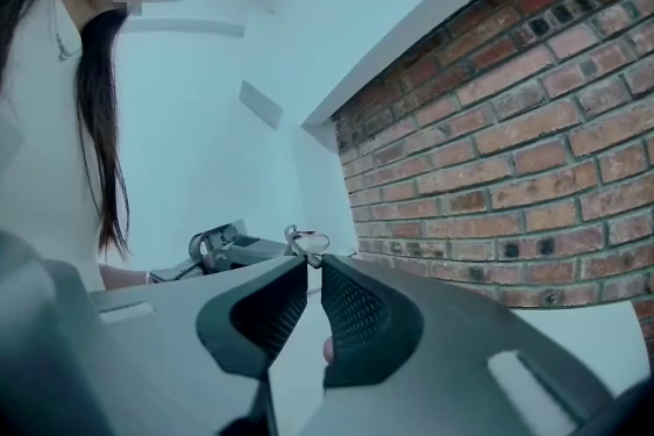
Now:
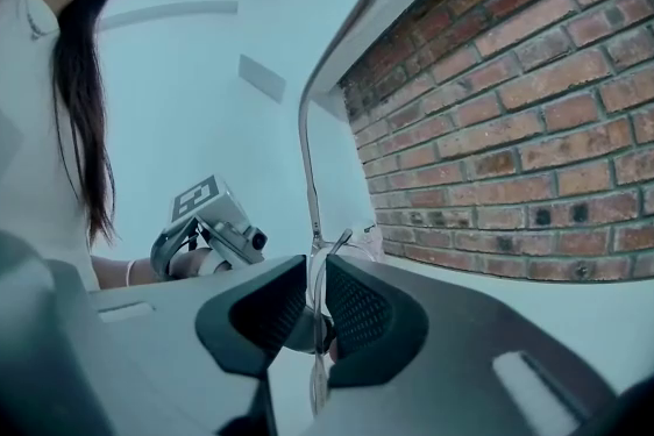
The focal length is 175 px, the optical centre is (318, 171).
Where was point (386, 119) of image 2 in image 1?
[373, 154]
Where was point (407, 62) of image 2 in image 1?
[395, 105]
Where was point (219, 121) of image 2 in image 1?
[216, 141]
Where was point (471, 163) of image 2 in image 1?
[447, 200]
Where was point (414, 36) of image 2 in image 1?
[403, 82]
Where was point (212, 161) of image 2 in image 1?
[209, 181]
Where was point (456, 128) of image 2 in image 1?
[434, 168]
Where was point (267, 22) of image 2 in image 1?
[270, 51]
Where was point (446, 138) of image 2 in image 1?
[425, 177]
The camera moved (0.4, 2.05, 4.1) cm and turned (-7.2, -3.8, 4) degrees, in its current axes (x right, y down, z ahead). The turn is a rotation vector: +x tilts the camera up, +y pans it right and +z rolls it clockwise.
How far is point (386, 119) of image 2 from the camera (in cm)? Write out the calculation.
Same point in image 1: (373, 154)
Lens distortion: small
Corrected for the turn = (373, 154) rotated by (7.2, 3.8, -4) degrees = (385, 126)
Parallax in y = 126 - 119 = 7 px, too small to triangulate
Depth ≈ 51.8 cm
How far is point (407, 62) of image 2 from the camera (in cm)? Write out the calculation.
Same point in image 1: (395, 105)
Lens distortion: too large to triangulate
Depth ≈ 40.1 cm
